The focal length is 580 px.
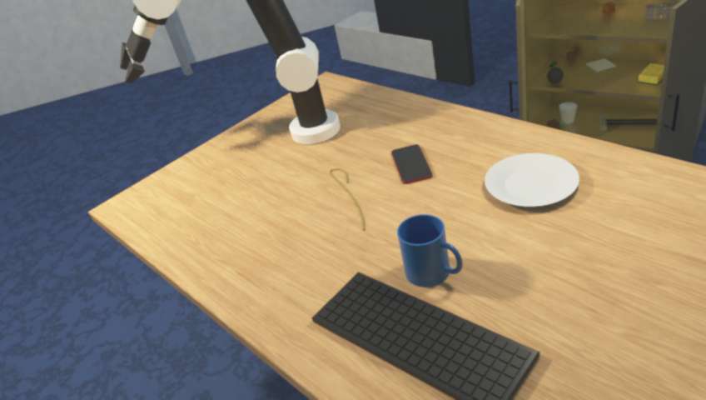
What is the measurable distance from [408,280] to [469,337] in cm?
18.2

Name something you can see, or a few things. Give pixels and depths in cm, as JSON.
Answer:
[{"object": "phone", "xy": [411, 164], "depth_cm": 133.9}, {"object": "plate", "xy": [532, 179], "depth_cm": 121.3}, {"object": "keyboard", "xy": [427, 341], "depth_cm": 91.7}, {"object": "mug", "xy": [429, 256], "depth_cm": 99.0}]

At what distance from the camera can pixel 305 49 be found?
1.411 meters

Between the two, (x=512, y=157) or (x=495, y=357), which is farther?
(x=512, y=157)

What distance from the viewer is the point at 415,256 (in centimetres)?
99.3

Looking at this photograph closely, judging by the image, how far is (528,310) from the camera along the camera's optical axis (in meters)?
0.948

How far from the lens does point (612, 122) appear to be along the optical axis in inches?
101.23

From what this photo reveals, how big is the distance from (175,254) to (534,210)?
75.7cm

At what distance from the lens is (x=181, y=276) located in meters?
1.194

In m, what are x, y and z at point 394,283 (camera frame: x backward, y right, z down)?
(-1.056, 0.075, 0.152)

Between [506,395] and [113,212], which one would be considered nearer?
[506,395]

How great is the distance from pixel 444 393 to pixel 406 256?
0.246m

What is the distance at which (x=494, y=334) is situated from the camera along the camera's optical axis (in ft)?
2.970

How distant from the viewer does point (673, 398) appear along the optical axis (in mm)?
781

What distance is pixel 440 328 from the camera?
93.2cm

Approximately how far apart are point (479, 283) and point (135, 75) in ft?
3.152

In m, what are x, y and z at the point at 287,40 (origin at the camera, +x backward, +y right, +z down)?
(-1.381, -0.155, -0.379)

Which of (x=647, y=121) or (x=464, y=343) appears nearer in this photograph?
(x=464, y=343)
